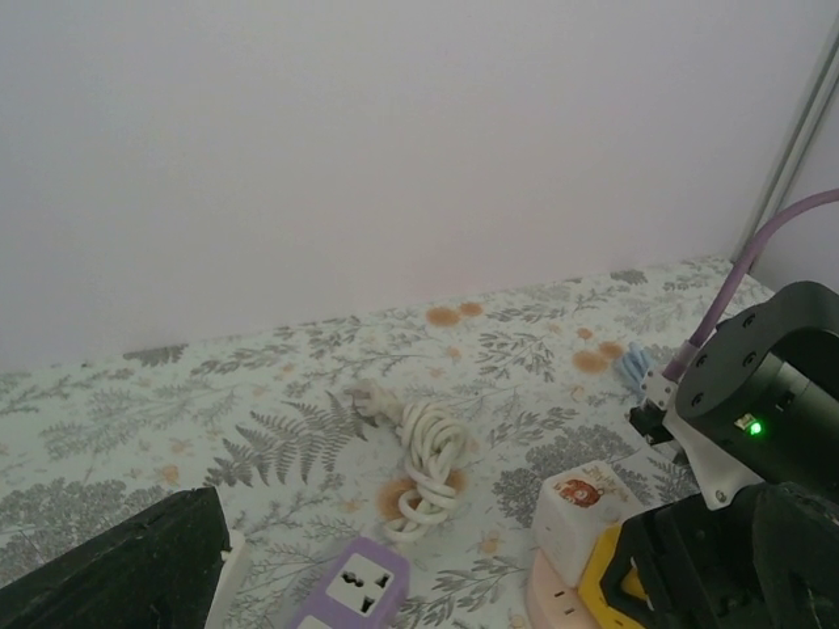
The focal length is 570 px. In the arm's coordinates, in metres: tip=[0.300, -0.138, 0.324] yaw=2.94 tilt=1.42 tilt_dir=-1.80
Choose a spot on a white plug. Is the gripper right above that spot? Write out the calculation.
White plug: pixel (585, 498)
Going straight down, the gripper lands: below the picture
Gap right in the picture ≈ 0.098 m
Gap up in the picture ≈ 0.183 m
Picture right, in the arm's axes = (cos(yaw), sin(yaw)) = (cos(2.94), sin(2.94)) = (-0.980, 0.200)
Picture up, in the arm's axes = (-sin(yaw), cos(yaw)) = (-0.200, -0.980)
Move = gap right × picture right + gap up × picture up = 0.098 × (-0.980, 0.200) + 0.183 × (-0.200, -0.980) = (-0.133, -0.160) m
Goal = tip + move = (0.300, -0.138) + (-0.133, -0.160) = (0.167, -0.298) m
Length of the move = √((-0.133)² + (-0.160)²) = 0.208 m
Lined up (within 0.02 m)? 0.208 ≥ 0.02, so no
